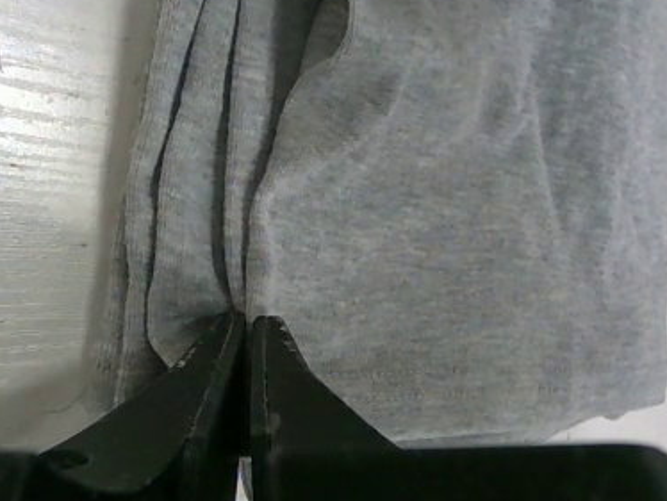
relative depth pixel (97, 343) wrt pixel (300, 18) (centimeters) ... -3.2
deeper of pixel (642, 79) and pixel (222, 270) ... pixel (642, 79)
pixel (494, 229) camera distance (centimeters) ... 22.1
